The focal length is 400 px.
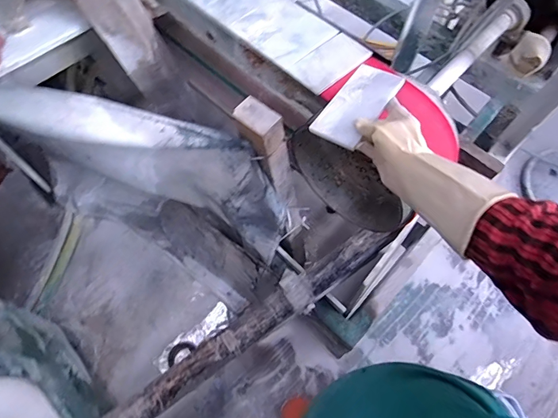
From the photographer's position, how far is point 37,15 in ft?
2.51

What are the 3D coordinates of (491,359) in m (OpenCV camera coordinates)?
(0.585, 0.407, 1.176)

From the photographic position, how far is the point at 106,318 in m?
1.20

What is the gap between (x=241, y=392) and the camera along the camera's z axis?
45.10 inches

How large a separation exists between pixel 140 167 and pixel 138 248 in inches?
17.26

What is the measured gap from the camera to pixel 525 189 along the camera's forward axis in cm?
142.4

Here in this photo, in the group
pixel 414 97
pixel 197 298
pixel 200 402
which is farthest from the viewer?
pixel 197 298

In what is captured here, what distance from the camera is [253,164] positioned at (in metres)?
0.75

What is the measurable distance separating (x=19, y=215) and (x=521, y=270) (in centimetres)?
143.9

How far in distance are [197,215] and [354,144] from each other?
69.0 centimetres

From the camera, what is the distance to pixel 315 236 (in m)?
1.35

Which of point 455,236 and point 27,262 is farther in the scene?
point 27,262

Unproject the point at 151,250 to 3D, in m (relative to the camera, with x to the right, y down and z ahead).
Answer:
(-0.401, 0.122, 1.290)

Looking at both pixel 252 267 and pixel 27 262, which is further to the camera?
pixel 27 262

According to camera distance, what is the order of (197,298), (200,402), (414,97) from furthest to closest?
1. (197,298)
2. (200,402)
3. (414,97)

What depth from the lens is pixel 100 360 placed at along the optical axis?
3.754 feet

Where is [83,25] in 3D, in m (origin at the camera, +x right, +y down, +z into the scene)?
(-0.407, -0.384, 0.799)

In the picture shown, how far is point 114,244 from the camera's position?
4.218 ft

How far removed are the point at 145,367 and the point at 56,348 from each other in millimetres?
261

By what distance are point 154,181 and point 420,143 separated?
70.9cm

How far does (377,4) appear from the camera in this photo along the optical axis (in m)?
1.17

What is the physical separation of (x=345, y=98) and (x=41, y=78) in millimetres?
699
